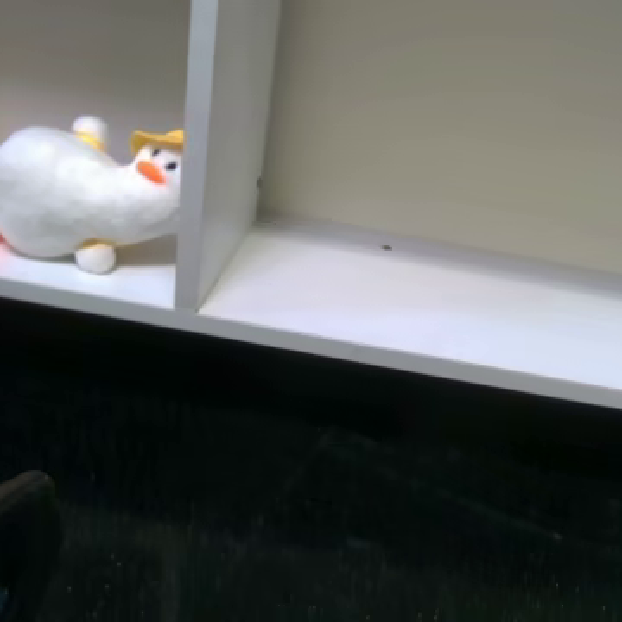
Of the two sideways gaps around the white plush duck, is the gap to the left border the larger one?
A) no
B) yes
A
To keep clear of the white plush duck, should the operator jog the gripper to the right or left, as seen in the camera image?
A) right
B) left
A
